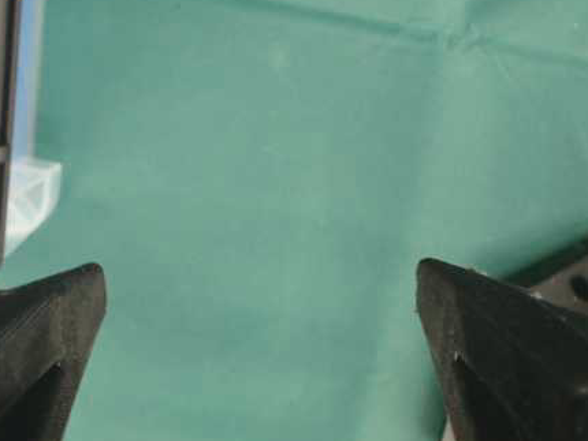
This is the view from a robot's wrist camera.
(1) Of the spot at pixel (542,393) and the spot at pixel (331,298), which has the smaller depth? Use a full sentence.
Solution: For the spot at pixel (542,393) versus the spot at pixel (331,298), closer to the camera is the spot at pixel (542,393).
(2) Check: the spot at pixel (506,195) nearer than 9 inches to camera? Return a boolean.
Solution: False
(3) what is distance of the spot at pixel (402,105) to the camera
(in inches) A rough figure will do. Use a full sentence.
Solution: The spot at pixel (402,105) sits 15 inches from the camera.
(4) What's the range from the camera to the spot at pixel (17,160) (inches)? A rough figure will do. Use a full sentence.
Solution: The estimated depth of the spot at pixel (17,160) from the camera is 15 inches.
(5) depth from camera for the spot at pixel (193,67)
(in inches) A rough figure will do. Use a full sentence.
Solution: In camera coordinates, the spot at pixel (193,67) has a depth of 15 inches.
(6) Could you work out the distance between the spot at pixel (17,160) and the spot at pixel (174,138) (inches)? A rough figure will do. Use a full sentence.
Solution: The spot at pixel (174,138) lies at a distance from the spot at pixel (17,160) of about 3 inches.
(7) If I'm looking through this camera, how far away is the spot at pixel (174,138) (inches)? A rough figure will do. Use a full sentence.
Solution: The distance from the camera to the spot at pixel (174,138) is 15 inches.
